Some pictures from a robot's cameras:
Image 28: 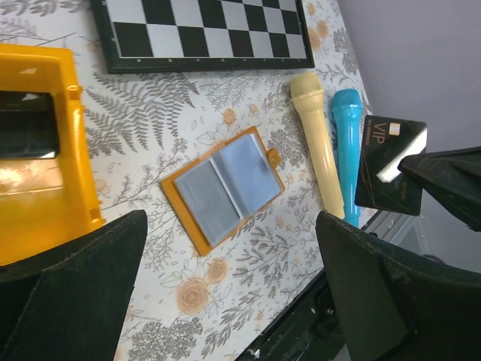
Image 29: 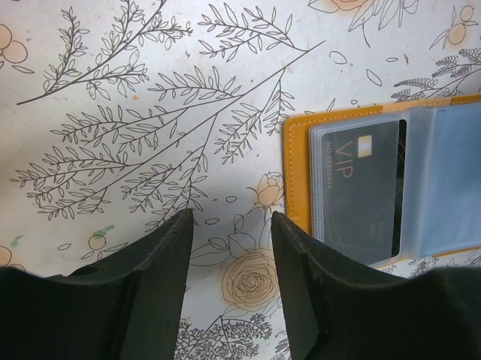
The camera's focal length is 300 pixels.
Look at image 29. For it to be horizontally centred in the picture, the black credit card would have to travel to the left.
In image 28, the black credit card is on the right.
